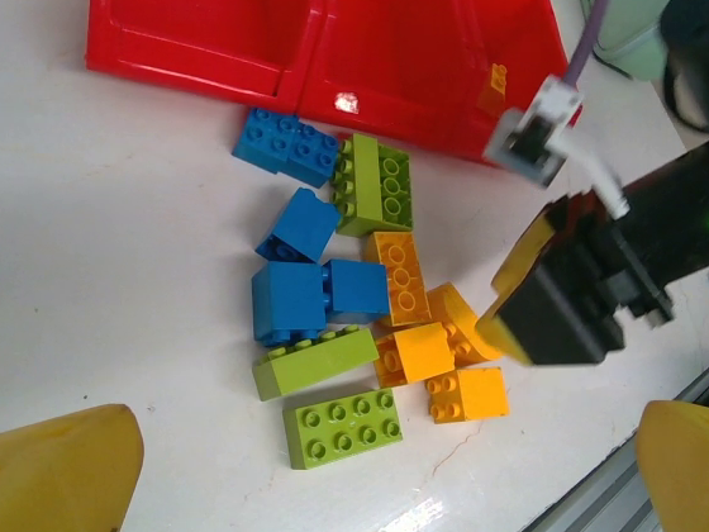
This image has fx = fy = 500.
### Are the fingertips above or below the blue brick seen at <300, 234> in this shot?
below

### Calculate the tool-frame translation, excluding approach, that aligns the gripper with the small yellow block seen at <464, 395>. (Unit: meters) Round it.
right by 0.05 m and down by 0.15 m

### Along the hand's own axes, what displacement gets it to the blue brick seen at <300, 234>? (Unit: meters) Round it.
left by 0.05 m, down by 0.05 m and forward by 0.19 m

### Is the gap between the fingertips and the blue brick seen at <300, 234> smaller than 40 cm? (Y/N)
Y

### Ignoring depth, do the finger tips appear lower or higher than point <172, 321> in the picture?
lower

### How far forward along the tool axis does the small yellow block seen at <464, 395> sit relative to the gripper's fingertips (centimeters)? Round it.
17 cm

